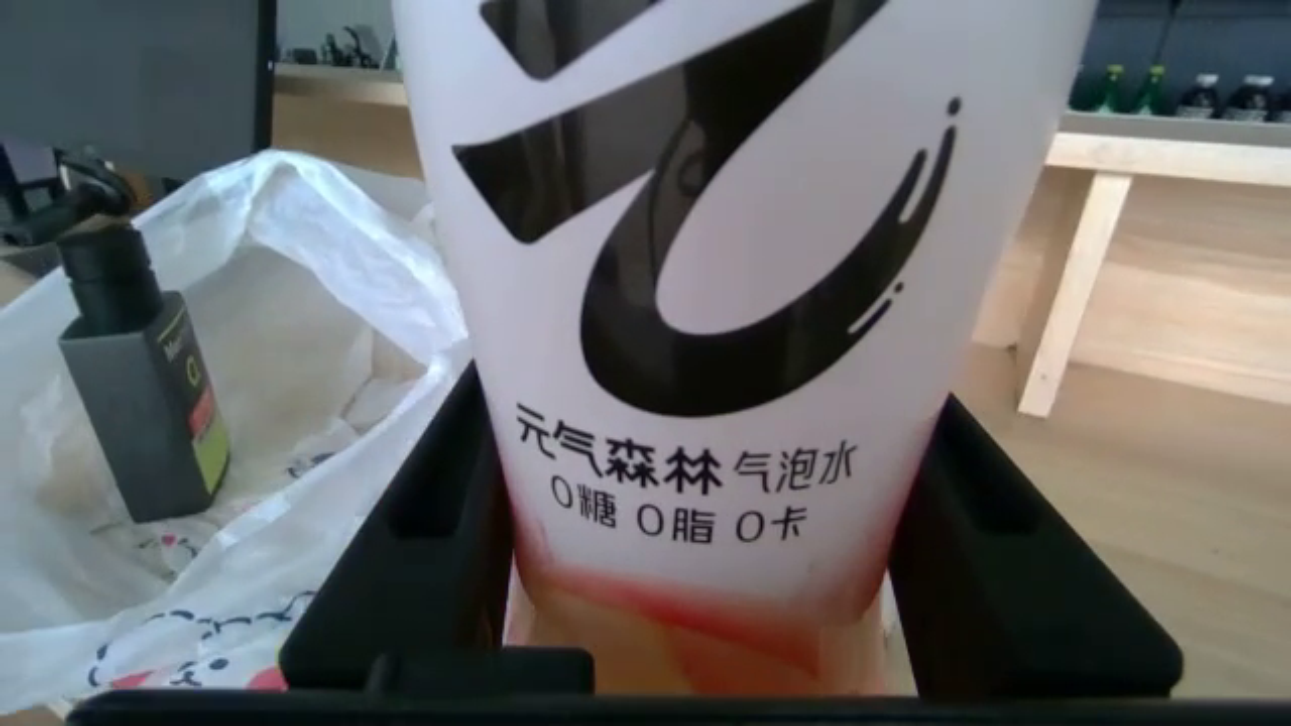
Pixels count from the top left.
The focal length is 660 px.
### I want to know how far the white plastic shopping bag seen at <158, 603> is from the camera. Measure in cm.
Around 23.5 cm.

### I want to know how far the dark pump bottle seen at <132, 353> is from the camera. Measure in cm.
Around 29.0 cm.

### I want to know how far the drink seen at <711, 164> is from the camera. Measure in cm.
Around 5.0 cm.

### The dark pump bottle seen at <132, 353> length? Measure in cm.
Around 13.8 cm.

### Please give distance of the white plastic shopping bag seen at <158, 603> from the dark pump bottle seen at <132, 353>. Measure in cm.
Around 11.9 cm.

